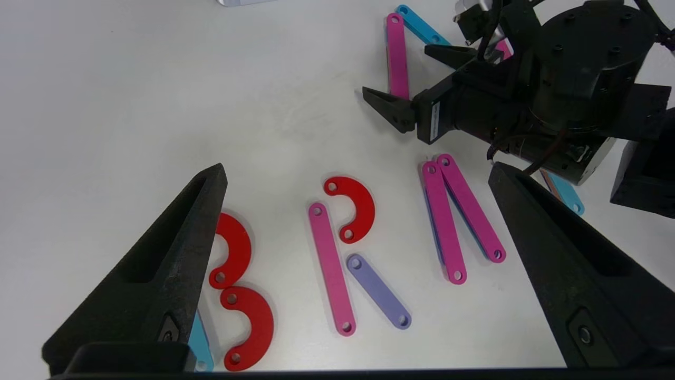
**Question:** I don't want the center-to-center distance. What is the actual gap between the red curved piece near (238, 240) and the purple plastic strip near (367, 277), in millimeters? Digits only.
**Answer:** 92

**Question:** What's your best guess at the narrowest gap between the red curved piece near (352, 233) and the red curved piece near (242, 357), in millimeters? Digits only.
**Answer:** 92

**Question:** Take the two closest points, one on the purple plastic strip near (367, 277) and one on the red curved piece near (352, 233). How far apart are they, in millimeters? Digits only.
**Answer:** 12

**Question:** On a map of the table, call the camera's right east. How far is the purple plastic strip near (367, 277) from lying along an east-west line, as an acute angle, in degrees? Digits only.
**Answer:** 50

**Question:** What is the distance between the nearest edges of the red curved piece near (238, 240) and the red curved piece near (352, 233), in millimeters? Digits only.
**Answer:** 86

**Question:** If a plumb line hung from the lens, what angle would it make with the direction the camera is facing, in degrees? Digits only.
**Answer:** 17

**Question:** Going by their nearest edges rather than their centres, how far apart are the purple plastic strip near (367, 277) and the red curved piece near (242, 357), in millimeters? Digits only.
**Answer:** 82

